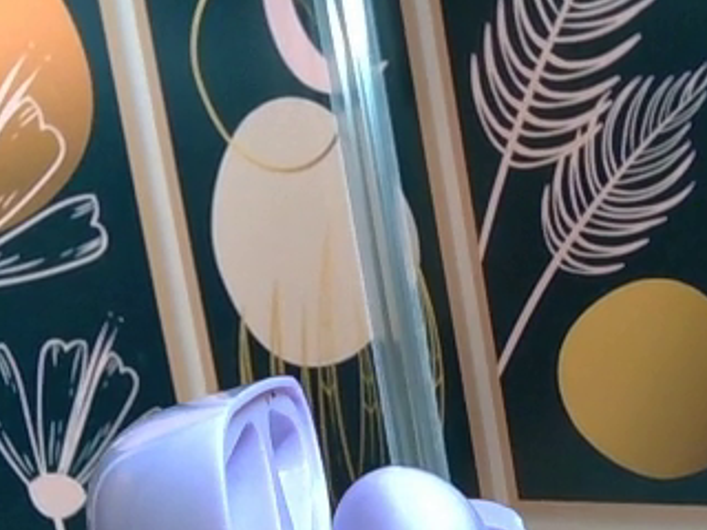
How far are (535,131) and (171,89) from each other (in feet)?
1.035

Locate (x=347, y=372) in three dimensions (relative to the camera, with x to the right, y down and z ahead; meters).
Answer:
(-0.005, 0.105, 0.854)

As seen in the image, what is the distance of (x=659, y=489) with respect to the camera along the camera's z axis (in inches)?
29.61

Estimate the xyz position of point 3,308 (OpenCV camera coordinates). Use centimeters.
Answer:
(-22.9, 3.0, 59.4)

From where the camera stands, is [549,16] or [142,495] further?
[549,16]

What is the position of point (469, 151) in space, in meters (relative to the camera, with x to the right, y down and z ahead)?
(0.111, -0.106, 0.835)

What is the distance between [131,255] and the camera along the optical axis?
2.220 ft

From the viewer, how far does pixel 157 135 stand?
2.341 feet

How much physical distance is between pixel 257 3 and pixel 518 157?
273 millimetres

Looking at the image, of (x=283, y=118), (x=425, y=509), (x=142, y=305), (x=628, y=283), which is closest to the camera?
(x=425, y=509)

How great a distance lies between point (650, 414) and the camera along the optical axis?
0.752 meters

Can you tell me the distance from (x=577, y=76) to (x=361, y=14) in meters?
0.231

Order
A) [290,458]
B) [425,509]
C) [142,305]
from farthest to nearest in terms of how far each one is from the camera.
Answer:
[142,305]
[290,458]
[425,509]

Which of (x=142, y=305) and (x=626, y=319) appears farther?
(x=626, y=319)

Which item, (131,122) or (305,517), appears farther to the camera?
(131,122)

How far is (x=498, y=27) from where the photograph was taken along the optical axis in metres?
0.802

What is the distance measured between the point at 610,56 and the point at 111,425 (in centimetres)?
49.9

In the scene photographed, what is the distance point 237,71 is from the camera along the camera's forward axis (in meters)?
0.790

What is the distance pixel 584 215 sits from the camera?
2.531 ft

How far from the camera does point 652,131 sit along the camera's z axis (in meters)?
0.725

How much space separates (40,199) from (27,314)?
8.1 cm

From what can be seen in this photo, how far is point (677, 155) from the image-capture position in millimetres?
714

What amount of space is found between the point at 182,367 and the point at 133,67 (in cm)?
23.4
